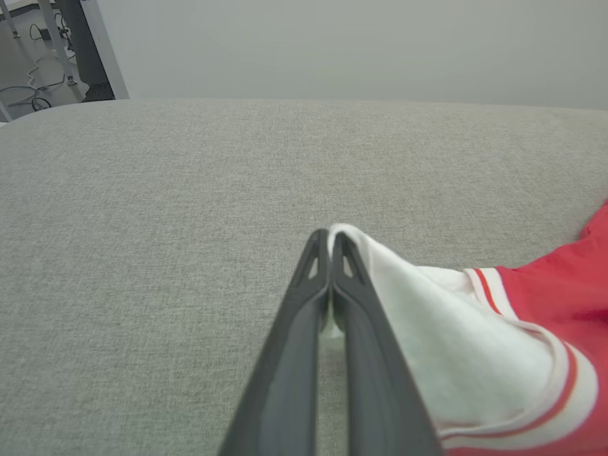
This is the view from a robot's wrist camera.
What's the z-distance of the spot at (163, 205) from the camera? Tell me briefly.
Depth: 22.3 cm.

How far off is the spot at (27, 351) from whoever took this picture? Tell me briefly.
Close to 15.4 cm.

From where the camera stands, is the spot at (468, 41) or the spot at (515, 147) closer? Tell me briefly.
The spot at (515, 147) sits closer.

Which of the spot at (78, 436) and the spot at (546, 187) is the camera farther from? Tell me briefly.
The spot at (546, 187), it's more distant.

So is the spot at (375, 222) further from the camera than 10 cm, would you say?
Yes.

